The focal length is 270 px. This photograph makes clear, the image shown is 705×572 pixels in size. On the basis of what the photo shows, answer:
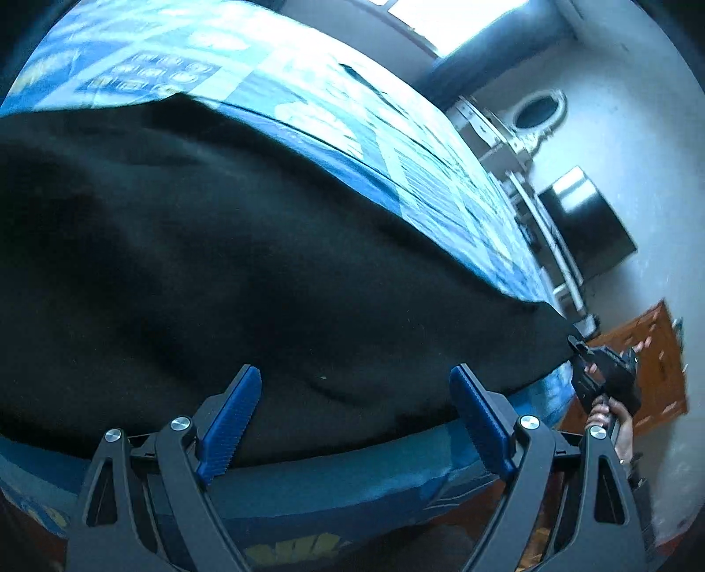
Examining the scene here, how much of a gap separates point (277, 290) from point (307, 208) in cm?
7.0

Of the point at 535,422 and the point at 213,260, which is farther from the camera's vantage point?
the point at 213,260

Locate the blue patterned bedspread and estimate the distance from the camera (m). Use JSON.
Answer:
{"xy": [334, 119], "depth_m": 0.320}

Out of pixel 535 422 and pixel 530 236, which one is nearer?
pixel 535 422

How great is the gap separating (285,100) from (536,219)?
6.358 feet

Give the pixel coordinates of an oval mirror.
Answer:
(537, 115)

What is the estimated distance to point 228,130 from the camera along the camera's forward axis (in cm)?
14.6

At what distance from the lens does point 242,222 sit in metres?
0.140

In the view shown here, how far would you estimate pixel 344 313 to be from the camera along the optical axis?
0.535 feet

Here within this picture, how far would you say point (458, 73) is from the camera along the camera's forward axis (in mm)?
2022

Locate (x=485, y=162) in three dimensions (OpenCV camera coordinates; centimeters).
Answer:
(113.6, -113.8, 192.1)

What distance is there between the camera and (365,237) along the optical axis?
20.3cm

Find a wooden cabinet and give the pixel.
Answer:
[647,365]

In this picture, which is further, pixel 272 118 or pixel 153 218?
pixel 272 118

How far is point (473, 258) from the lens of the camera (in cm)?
37.4

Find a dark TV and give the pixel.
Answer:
(586, 225)

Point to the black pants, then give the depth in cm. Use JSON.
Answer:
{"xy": [228, 273], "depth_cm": 12.6}

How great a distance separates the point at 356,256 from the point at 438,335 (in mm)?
90

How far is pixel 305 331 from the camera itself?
0.468 ft

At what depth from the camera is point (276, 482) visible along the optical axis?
101 mm

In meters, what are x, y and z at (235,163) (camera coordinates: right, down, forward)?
(-0.081, -0.090, 0.157)

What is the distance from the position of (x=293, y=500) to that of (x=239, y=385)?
0.227 ft
